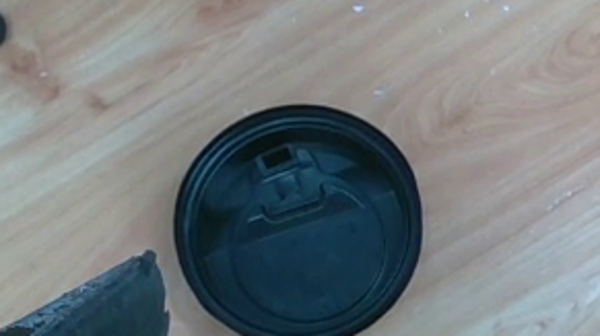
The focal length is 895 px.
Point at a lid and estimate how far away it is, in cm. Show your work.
Pixel: (296, 223)
Edge pixels: (174, 226), (421, 226)
Size in the image = 421 − 174 = 247 px
Actual size ≈ 9.2 cm
Distance from the camera = focal length × actual size ÷ size in the image = 895 × 9.2 ÷ 247 = 33.3 cm
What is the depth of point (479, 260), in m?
0.363
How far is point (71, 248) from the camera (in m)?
0.351
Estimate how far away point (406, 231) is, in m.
0.342
